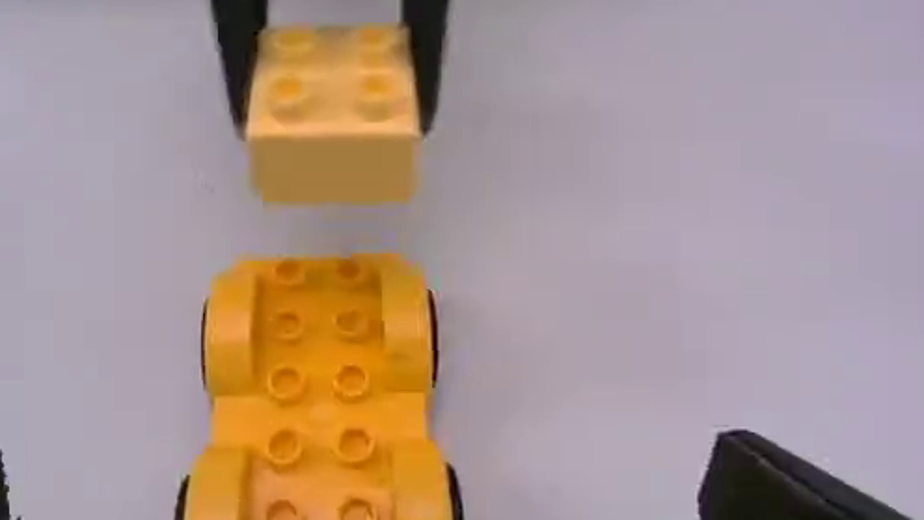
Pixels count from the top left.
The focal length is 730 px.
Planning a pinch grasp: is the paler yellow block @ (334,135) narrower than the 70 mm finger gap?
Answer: Yes
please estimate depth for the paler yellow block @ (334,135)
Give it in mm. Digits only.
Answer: 135
